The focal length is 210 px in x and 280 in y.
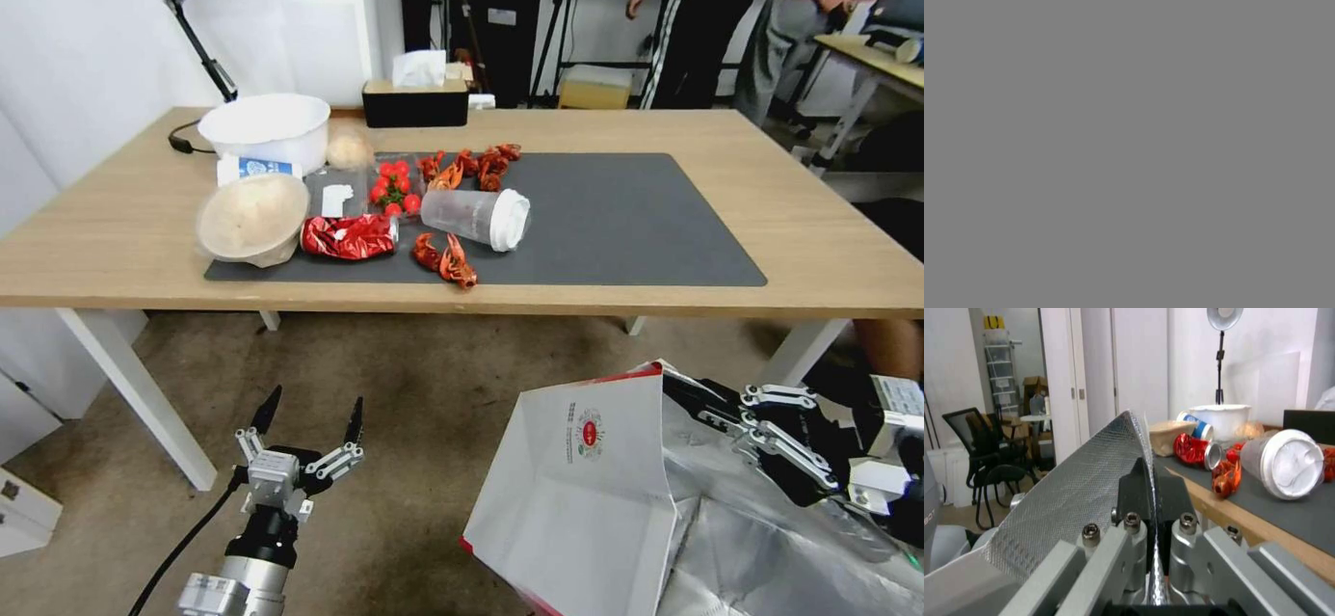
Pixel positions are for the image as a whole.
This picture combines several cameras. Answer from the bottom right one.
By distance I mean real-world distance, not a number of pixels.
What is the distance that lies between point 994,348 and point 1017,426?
1201 millimetres

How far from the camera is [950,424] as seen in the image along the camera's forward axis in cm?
158.8

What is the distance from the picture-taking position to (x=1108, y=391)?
4.300 ft

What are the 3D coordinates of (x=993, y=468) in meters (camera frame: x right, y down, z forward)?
(-1.131, 0.044, 1.692)

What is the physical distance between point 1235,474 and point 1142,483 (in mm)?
333

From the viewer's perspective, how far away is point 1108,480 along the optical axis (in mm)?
174

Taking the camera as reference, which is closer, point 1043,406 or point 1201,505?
point 1201,505

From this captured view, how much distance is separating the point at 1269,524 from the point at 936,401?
132.29 inches

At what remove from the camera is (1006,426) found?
8.704ft

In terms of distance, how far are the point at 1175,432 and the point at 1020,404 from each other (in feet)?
11.310

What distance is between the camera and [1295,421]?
0.697 m

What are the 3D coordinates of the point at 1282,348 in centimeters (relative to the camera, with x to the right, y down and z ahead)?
(59.8, -33.3, 81.1)

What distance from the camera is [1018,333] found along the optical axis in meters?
3.385

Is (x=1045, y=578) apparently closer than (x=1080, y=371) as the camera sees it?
Yes

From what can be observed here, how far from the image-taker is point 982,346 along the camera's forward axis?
9.187 ft

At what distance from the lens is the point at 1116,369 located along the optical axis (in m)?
1.299

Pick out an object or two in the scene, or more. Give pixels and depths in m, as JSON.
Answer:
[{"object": "bag", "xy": [1078, 496], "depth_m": 0.172}]

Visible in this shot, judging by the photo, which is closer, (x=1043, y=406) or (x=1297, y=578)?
(x=1297, y=578)
